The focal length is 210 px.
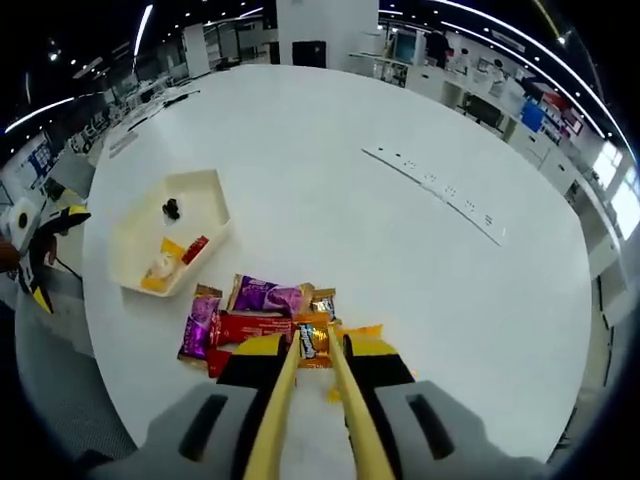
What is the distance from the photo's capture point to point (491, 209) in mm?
280

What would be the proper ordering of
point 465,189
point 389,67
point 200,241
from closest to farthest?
point 200,241
point 465,189
point 389,67

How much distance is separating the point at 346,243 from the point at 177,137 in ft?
1.769

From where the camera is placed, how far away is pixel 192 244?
21.7cm

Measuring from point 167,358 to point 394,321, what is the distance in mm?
249

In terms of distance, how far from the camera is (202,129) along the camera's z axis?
437 millimetres

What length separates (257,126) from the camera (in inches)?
16.40

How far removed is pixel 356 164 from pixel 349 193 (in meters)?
0.074

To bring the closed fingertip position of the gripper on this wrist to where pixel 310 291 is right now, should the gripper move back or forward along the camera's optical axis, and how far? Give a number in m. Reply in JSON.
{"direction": "forward", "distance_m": 0.074}

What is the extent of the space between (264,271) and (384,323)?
0.137 m

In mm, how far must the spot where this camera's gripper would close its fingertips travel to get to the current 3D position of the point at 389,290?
106

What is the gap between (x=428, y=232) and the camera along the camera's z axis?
25.2 cm

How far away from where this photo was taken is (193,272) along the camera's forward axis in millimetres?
210

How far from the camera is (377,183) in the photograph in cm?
30.2

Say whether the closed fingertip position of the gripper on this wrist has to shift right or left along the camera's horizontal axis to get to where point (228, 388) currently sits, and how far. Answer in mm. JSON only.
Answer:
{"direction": "left", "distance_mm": 42}

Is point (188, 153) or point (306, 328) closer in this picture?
point (306, 328)

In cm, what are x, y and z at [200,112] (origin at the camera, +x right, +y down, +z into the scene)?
(-38.9, -43.2, 52.7)

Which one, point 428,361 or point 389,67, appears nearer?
point 428,361

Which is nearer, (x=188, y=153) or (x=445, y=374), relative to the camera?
(x=445, y=374)

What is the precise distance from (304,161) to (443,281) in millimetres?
274

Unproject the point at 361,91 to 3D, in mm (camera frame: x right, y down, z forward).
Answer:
(154, -520, 582)

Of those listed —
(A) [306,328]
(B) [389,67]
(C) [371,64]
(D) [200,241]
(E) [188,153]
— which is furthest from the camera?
(B) [389,67]

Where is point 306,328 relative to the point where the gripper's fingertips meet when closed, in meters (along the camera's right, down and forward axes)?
(-0.018, 0.000, -0.002)

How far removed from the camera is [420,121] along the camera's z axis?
1.508ft

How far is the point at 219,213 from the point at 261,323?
0.160 metres

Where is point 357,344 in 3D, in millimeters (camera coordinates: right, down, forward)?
(19, 49, 91)

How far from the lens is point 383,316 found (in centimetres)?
19.5
